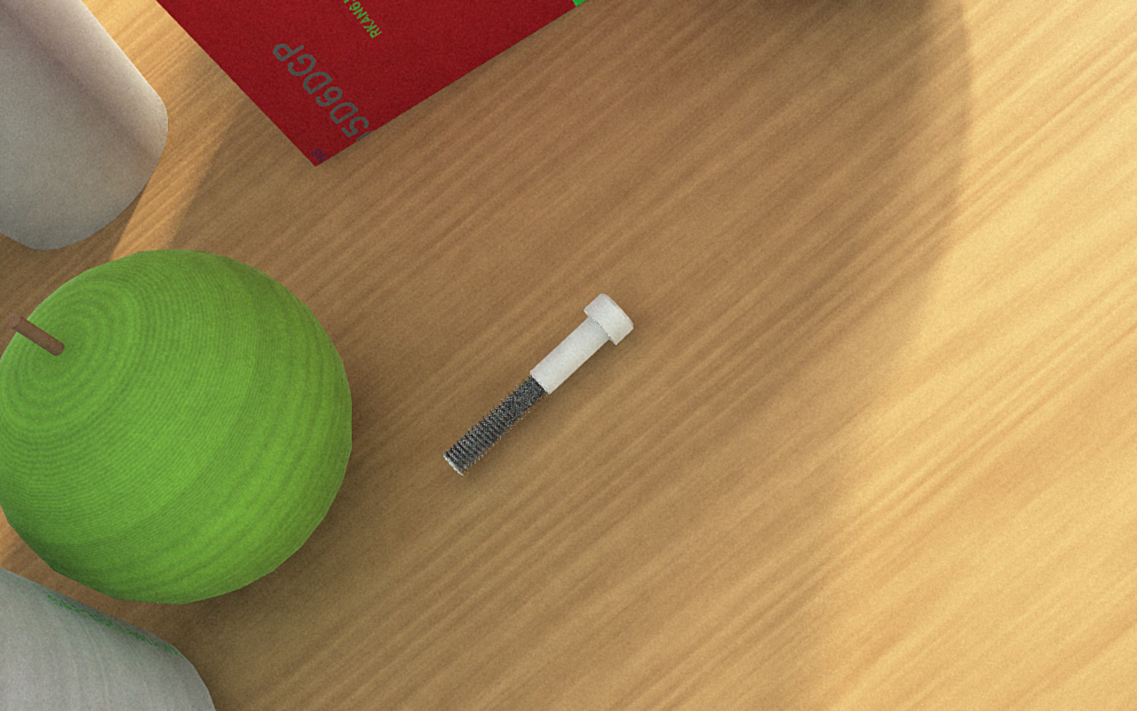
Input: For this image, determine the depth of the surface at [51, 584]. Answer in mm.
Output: About 276 mm.
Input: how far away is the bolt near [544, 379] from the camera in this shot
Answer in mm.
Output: About 239 mm.
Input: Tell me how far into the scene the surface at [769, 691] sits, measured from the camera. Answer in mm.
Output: About 201 mm.
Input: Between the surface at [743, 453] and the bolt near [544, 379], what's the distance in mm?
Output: About 41 mm.
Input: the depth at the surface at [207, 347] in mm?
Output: About 213 mm.
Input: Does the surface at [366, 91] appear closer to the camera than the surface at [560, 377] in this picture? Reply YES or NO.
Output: NO.
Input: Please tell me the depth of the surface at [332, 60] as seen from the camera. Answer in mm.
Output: About 284 mm.
